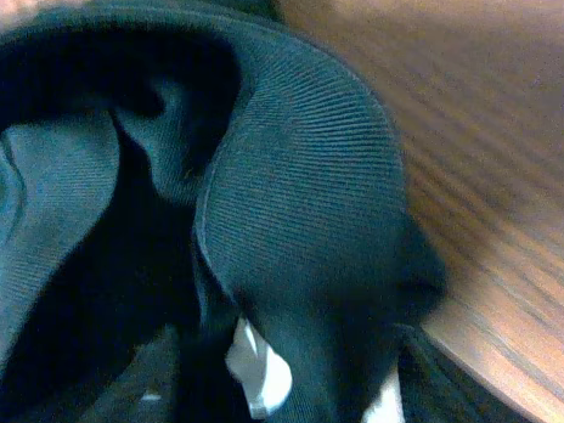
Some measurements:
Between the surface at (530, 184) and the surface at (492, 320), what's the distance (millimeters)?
51 mm.
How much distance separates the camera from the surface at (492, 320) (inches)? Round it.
6 in.
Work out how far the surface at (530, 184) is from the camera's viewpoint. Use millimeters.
140 mm.
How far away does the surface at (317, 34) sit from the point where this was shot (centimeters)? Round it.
17 cm.
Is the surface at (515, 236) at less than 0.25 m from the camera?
Yes.
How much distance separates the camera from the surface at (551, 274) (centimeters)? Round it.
14 cm.
